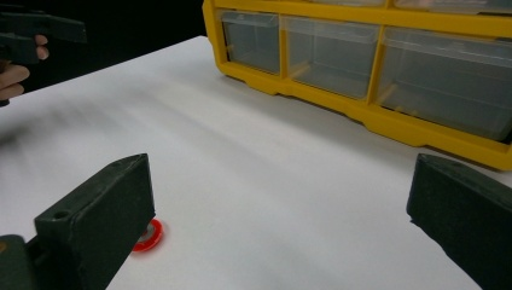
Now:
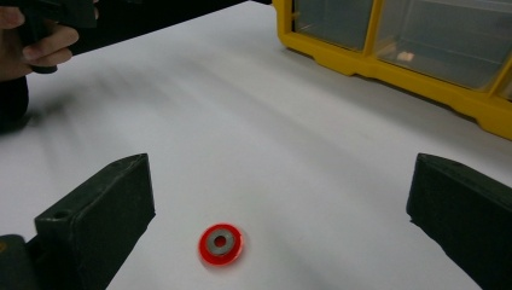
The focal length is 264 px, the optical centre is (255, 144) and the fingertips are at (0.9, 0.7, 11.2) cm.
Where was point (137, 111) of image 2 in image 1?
[86, 136]
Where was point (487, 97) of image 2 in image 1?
[366, 104]
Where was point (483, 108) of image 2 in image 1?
[365, 113]
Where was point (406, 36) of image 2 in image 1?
[317, 61]
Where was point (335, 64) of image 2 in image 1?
[261, 86]
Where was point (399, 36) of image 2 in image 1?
[312, 61]
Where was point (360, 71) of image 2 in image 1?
[280, 91]
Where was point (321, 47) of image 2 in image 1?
[251, 73]
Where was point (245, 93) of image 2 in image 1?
[184, 115]
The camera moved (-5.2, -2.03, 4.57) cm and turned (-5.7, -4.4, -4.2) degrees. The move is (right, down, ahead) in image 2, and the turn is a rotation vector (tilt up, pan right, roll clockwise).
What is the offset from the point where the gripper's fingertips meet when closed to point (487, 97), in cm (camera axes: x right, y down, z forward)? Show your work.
Same point in image 1: (366, 104)
Lens distortion: small
Without the rotation = (366, 104) rotated by (5.7, 4.4, 4.2) degrees = (397, 84)
Disparity in x = 397 − 487 = -90 px
Pixels from centre = 397 − 255 = 142 px
Depth = (focal length × move right − pixels from centre × move ahead) / disparity = (264 × (-5.2) − 142 × 4.57) / (-90) = (-1372.8 − 648.94) / (-90) = -2021.74 / (-90) = 22.5 cm
Right of the camera ≈ 20.0 cm
Down from the camera ≈ -4.1 cm
Offset = (right, down, depth) − fingertips = (20.0, -4.1, 22.5) − (0.9, 0.7, 11.2) = (19.1, -4.8, 11.3) cm
Would closing now pinch that exact spot? no
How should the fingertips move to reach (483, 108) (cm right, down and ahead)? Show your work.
Same point in image 1: (365, 113)
Lens distortion: small
Without the rotation = (365, 113) rotated by (5.7, 4.4, 4.2) degrees = (395, 94)
Disparity in x = 395 − 483 = -88 px
Pixels from centre = 395 − 255 = 140 px
Depth = (focal length × move right − pixels from centre × move ahead) / disparity = (264 × (-5.2) − 140 × 4.57) / (-88) = (-1372.8 − 639.8) / (-88) = -2012.6 / (-88) = 22.9 cm
Right of the camera ≈ 20.1 cm
Down from the camera ≈ -3.2 cm
Offset = (right, down, depth) − fingertips = (20.1, -3.2, 22.9) − (0.9, 0.7, 11.2) = (19.2, -3.9, 11.7) cm
Would closing now pinch that exact spot? no
